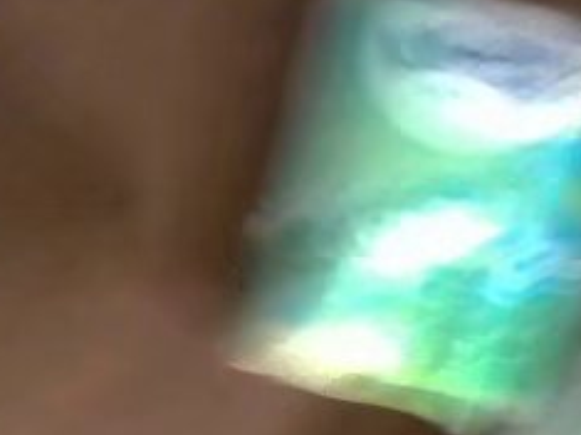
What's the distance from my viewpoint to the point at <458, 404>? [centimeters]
15.5 cm
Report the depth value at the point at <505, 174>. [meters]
0.148 m
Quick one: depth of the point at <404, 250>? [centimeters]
15.0 cm
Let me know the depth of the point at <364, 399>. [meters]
0.184 m
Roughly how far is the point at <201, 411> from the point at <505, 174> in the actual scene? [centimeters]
8.6 cm
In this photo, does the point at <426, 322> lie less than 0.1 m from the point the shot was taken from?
no
